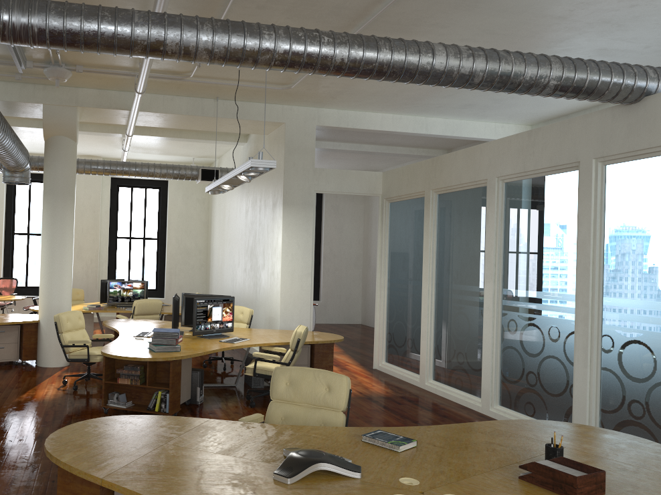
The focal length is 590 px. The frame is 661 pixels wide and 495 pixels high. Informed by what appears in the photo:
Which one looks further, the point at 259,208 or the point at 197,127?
the point at 259,208

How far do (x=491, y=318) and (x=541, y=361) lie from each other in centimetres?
86

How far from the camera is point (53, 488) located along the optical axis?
169 inches

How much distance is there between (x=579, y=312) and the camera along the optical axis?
6553mm

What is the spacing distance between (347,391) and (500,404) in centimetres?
385

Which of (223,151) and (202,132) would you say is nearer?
(202,132)

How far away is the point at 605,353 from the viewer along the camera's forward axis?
6.36 meters

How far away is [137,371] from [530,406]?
4.46 metres

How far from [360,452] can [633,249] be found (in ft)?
12.6

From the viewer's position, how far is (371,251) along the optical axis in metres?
17.6

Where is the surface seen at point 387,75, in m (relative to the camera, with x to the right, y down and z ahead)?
(0.45, -1.42, 5.06)

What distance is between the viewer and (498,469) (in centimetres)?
346

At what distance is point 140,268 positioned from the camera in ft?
76.1

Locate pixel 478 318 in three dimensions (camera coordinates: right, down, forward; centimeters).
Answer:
(187, 93, 818)

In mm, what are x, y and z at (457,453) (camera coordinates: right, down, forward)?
(731, 1213, 3693)

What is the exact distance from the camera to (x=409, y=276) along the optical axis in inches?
387

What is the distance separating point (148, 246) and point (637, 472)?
2175 centimetres

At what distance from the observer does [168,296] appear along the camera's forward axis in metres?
15.9

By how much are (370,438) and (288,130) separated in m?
7.08

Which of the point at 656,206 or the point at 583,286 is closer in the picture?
the point at 656,206

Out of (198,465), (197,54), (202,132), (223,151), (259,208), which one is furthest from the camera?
(223,151)

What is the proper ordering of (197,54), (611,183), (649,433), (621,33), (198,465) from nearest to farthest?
(198,465), (197,54), (649,433), (611,183), (621,33)

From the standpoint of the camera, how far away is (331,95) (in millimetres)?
9454
